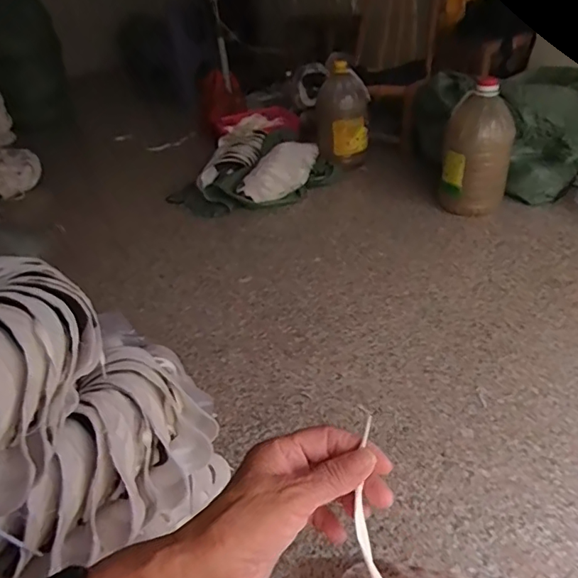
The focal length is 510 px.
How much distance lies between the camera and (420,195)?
1.768 meters

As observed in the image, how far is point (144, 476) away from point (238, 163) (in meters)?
1.239

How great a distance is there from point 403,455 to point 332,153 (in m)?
1.231

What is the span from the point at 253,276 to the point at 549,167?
1.008 metres

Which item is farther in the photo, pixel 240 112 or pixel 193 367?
pixel 240 112

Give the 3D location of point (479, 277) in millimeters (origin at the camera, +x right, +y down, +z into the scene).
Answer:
(501, -29, 1332)

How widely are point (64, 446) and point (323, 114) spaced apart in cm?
151.9

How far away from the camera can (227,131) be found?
184.0 cm

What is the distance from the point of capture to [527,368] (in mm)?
1061

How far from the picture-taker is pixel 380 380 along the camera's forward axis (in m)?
1.069

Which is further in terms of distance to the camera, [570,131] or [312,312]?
[570,131]

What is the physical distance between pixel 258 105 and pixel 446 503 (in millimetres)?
1751

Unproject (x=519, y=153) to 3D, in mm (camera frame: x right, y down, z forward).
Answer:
(723, -424, 1590)

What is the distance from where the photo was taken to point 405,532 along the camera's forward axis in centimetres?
80.4

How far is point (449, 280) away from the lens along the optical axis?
132.2 centimetres

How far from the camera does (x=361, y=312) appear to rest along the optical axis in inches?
48.38

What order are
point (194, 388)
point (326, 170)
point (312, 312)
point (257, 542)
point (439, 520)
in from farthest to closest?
point (326, 170) → point (312, 312) → point (194, 388) → point (439, 520) → point (257, 542)

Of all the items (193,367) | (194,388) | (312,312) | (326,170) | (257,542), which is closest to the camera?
(257,542)

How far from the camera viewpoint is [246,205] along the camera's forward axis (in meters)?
1.607

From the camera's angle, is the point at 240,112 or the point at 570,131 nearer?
the point at 570,131

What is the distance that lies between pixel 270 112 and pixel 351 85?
456 mm

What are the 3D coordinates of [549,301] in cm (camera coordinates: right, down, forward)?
(63.2, 3.0, 123.2)

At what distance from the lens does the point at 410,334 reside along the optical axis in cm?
117.6
